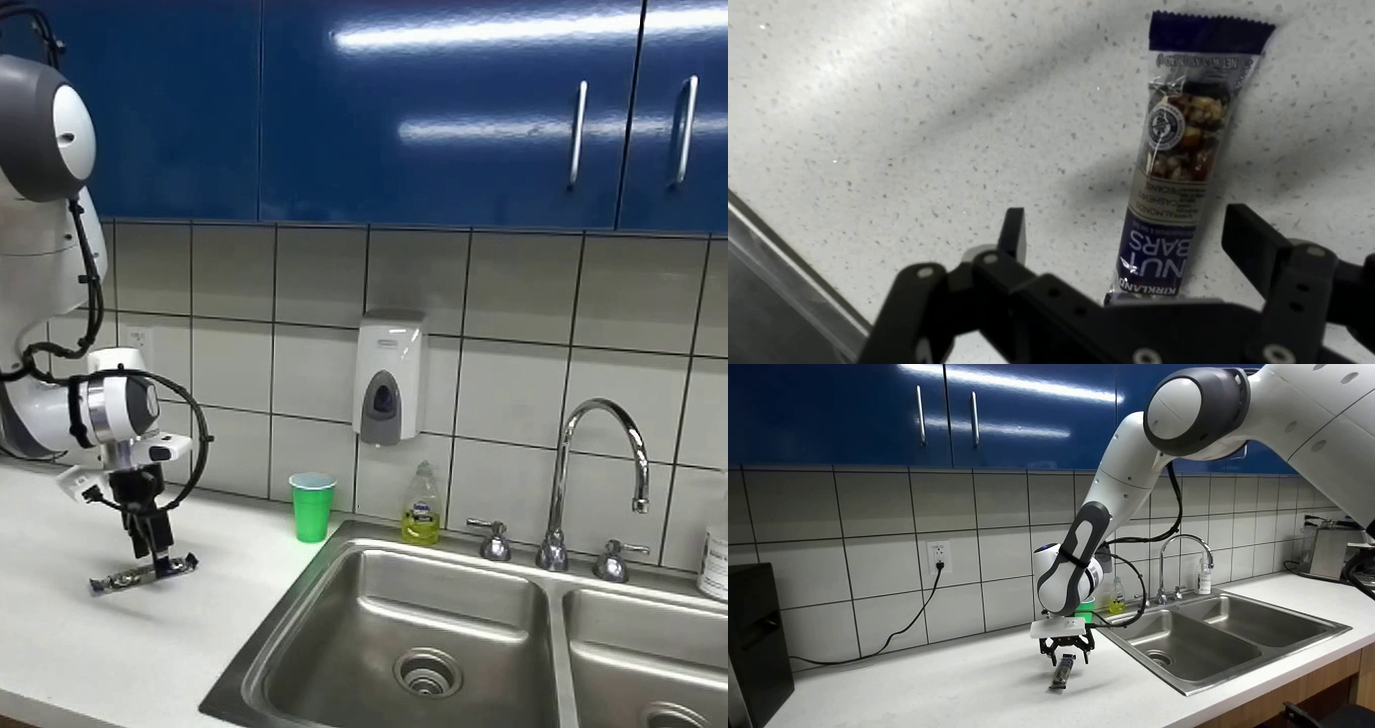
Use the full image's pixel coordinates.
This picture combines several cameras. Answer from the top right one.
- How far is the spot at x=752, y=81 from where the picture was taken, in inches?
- 7.6 inches
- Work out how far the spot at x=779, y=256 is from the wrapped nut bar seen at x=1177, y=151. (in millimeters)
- 260 millimeters
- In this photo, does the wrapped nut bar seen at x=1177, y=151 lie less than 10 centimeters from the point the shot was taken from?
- no
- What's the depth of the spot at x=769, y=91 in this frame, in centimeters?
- 19.5 centimeters
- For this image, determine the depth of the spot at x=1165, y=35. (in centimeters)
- 14.4 centimeters
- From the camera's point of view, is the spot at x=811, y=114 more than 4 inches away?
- yes
